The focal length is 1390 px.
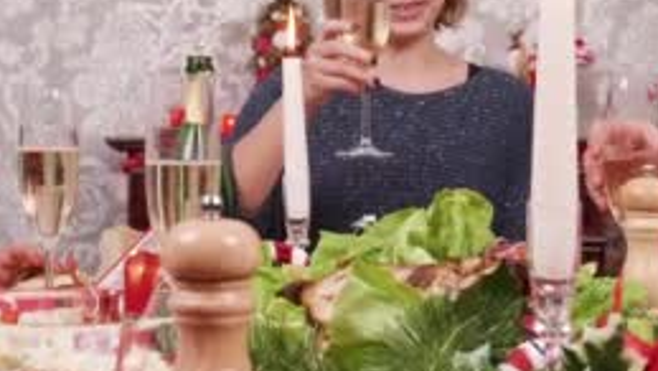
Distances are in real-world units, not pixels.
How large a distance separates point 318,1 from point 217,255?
4.62m

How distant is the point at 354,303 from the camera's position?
1038mm

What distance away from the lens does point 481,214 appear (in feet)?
5.07

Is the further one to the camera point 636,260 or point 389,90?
point 389,90

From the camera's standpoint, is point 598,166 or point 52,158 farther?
point 52,158

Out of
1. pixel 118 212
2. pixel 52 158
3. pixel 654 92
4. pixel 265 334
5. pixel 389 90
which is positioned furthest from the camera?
pixel 118 212

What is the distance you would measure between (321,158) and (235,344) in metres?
2.44

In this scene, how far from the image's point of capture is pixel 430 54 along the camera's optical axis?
348cm

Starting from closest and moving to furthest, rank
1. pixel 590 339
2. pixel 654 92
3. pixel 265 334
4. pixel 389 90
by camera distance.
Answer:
pixel 590 339
pixel 265 334
pixel 654 92
pixel 389 90

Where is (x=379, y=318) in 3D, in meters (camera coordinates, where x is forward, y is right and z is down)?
(1.01, 0.04, 0.10)

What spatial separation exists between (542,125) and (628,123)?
0.46 metres

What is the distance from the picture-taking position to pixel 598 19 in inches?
208

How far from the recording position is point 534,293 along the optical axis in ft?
3.11

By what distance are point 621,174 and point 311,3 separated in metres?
3.93

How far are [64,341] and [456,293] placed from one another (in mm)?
289

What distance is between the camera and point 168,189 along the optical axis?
1631 millimetres

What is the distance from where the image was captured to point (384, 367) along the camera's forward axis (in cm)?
84

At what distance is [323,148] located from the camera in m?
3.28

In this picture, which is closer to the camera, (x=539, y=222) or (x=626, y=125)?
(x=539, y=222)

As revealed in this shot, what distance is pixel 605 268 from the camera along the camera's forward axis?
221 cm

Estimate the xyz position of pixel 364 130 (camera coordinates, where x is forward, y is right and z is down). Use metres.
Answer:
(2.87, 0.07, -0.11)

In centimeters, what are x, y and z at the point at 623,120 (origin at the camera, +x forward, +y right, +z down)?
(132, 28, -6)

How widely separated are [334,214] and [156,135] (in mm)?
1405
